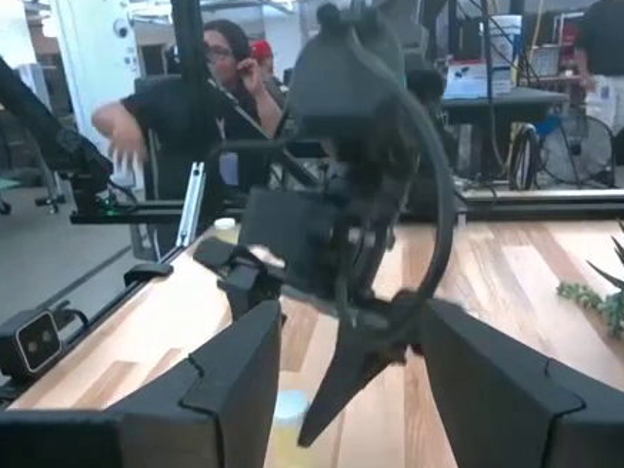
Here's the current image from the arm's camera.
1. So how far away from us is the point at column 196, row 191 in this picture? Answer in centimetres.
Around 76.4 centimetres.
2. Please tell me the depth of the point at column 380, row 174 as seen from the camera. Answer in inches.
Around 10.4 inches.
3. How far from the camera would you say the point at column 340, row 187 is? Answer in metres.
Around 0.261 metres.
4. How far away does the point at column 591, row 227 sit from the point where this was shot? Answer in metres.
Around 0.686 metres.
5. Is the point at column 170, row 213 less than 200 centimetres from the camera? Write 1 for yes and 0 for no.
1
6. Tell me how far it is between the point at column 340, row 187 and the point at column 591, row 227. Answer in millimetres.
Around 582 millimetres.
